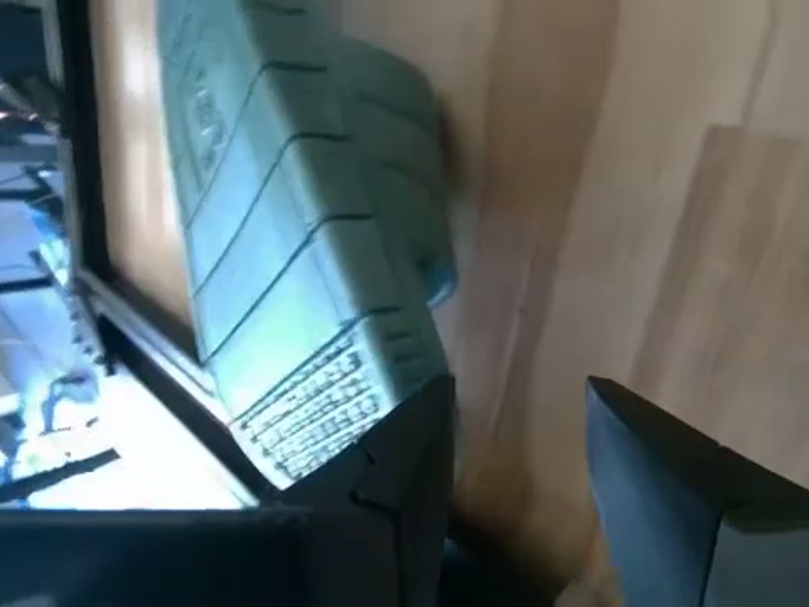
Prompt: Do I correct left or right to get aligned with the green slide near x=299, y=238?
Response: left

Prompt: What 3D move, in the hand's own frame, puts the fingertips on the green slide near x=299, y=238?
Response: left by 0.056 m, up by 0.025 m, forward by 0.039 m

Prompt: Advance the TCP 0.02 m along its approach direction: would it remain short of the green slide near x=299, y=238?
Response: yes

